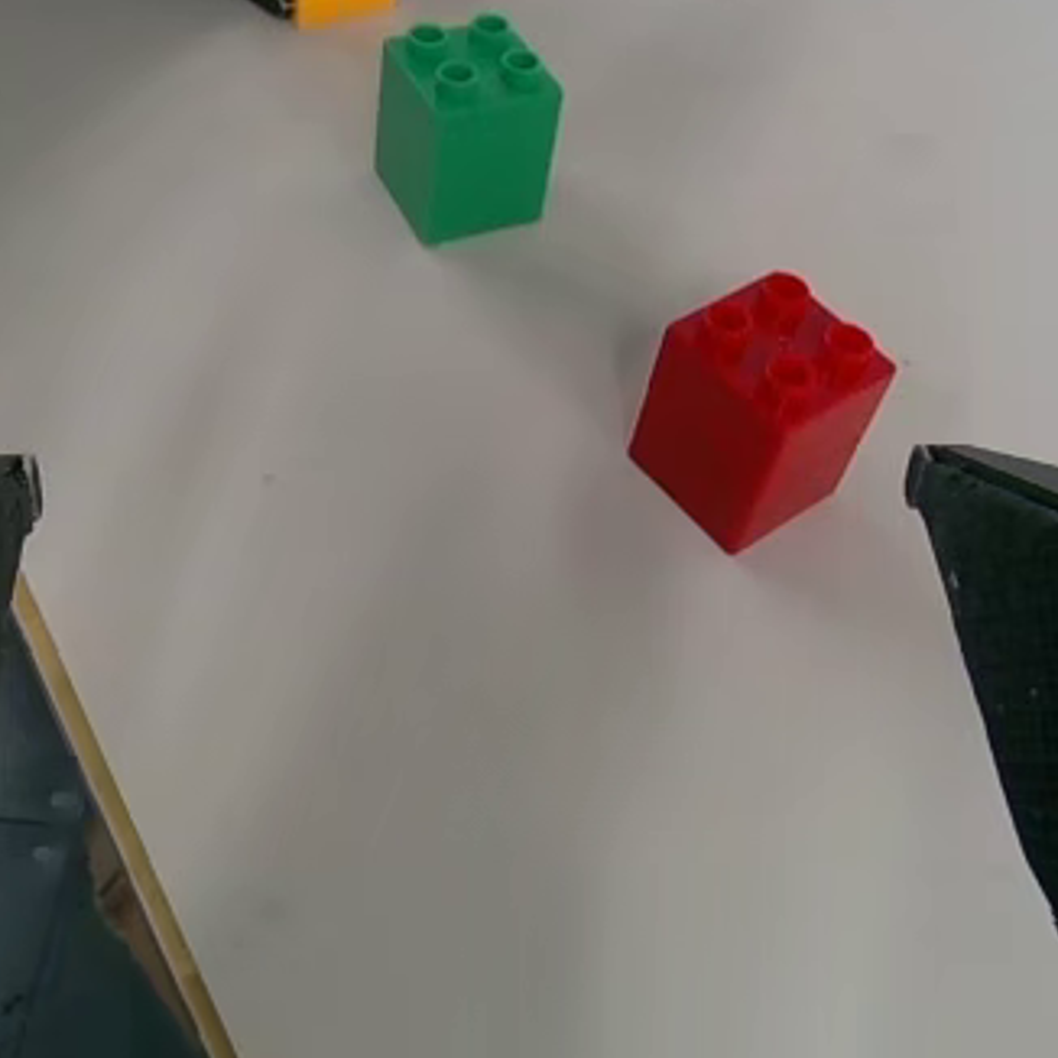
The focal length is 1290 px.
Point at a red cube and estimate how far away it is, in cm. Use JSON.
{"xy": [764, 404], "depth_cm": 22.4}
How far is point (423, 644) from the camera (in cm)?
22.6
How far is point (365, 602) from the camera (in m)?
0.23
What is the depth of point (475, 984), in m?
0.19
